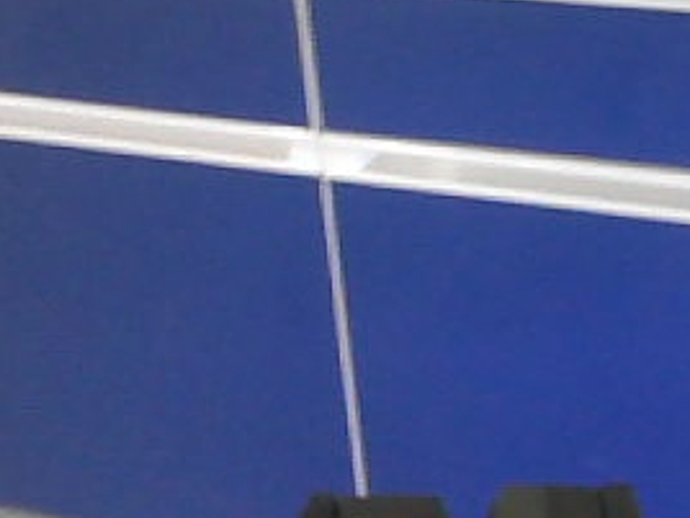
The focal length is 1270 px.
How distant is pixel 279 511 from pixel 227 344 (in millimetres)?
195

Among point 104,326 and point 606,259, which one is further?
point 104,326

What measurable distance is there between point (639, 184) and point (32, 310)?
0.534m

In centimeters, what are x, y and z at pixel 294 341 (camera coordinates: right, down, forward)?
(-3.8, 6.5, 100.1)

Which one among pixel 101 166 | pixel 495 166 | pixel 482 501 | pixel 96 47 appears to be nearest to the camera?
pixel 495 166

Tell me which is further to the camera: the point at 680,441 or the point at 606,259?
the point at 680,441

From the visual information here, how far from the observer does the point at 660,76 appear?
0.754 m

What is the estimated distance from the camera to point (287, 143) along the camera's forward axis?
888mm

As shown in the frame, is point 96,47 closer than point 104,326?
Yes

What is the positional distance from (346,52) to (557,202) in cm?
17.0

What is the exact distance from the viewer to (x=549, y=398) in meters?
0.945

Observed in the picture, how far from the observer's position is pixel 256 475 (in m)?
1.120

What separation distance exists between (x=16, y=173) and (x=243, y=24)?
9.94 inches

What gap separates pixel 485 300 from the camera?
0.909 m

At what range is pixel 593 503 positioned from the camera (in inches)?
4.29

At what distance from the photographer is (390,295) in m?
0.940

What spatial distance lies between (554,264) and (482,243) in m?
0.053

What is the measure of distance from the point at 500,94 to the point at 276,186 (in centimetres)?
19.2

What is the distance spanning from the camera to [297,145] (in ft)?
2.907

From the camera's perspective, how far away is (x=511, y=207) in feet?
2.795

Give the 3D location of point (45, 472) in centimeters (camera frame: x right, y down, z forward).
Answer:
(-27.7, 20.0, 122.1)

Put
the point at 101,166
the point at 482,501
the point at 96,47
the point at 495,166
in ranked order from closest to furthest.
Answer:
the point at 495,166 → the point at 96,47 → the point at 101,166 → the point at 482,501

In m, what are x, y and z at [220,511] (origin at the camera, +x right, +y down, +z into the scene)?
(-0.111, 0.229, 1.167)
